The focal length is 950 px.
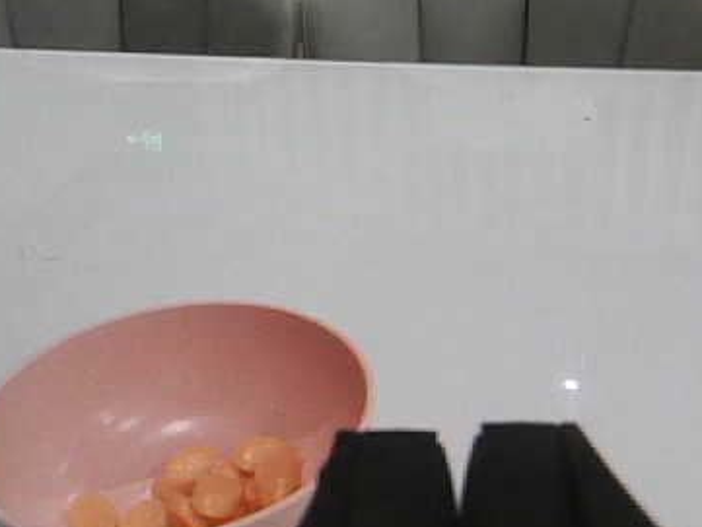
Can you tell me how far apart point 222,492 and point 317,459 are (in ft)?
0.126

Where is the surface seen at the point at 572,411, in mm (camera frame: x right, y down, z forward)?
(96, 64, 408)

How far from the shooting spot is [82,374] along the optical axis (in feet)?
1.260

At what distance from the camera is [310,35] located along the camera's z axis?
3.396 ft

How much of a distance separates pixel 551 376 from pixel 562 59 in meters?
0.703

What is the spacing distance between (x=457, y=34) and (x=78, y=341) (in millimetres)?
785

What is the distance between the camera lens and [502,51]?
1.080 m

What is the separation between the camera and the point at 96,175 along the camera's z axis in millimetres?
668

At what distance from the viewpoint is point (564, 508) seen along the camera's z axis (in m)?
0.096

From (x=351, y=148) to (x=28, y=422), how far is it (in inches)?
14.59

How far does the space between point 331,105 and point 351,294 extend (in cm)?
29.8

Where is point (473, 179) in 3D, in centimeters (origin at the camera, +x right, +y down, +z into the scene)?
(8.2, -5.6, 62.9)

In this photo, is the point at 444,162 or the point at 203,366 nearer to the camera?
the point at 203,366

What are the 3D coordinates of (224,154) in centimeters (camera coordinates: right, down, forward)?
(-8.9, -7.8, 68.9)

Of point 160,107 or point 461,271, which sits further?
point 160,107

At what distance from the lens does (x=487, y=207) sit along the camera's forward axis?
1.943 feet

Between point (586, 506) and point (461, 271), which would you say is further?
point (461, 271)

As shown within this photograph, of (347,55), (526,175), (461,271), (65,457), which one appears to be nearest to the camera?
(65,457)

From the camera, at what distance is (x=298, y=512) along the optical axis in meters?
0.303

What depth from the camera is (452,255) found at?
1.768ft

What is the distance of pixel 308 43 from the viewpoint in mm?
1040

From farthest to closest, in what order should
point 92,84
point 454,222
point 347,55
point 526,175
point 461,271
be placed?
point 347,55 > point 92,84 > point 526,175 > point 454,222 > point 461,271

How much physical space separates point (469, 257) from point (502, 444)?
430mm
